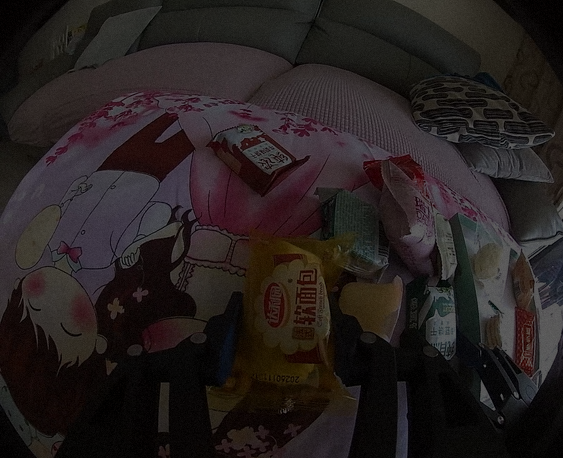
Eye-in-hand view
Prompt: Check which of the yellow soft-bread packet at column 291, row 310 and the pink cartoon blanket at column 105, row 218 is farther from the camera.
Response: pink cartoon blanket

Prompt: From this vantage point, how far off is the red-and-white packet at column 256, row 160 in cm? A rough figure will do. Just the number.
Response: 16

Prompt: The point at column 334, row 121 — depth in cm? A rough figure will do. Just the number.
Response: 30

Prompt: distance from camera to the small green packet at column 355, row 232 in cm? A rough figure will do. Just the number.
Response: 15

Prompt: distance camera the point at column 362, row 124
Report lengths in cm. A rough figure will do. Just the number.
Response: 31

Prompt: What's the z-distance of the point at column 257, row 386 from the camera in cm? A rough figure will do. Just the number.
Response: 8

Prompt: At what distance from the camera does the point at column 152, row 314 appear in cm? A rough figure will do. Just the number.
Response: 11

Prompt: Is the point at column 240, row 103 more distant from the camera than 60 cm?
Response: No.

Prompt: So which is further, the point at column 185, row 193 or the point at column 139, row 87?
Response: point at column 139, row 87

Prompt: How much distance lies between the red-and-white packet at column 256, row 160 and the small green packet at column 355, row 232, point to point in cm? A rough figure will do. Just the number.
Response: 9

